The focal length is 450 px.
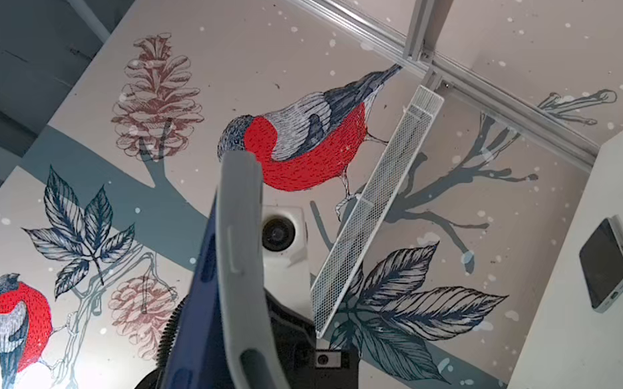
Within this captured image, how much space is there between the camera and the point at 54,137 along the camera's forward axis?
0.923 metres

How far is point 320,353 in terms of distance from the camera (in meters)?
0.245

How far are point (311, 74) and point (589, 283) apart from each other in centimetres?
62.5

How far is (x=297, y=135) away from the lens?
89.9cm

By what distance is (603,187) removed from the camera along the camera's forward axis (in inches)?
26.93

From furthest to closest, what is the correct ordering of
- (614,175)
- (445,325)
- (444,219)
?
(444,219) > (445,325) > (614,175)

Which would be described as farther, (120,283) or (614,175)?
(120,283)

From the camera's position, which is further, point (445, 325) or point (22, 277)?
point (22, 277)

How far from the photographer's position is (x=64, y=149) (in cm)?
91.6

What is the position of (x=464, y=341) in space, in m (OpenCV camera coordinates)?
(0.286, 0.256, 0.779)

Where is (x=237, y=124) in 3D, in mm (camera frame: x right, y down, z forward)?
(-130, -121, 912)

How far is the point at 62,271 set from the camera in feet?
2.818

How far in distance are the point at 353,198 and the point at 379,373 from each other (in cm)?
30.7

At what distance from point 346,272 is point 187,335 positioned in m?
0.666

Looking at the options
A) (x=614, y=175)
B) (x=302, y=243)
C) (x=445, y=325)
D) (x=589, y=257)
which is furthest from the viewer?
(x=445, y=325)

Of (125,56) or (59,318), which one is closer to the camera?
(59,318)

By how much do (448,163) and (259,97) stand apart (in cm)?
39.2

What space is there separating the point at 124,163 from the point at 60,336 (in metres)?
0.296

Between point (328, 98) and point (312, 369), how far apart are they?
2.423ft

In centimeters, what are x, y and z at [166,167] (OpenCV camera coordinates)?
(-25.5, -4.3, 89.9)

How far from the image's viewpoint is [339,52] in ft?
3.063

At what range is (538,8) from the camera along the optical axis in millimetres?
667

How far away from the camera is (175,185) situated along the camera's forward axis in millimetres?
889
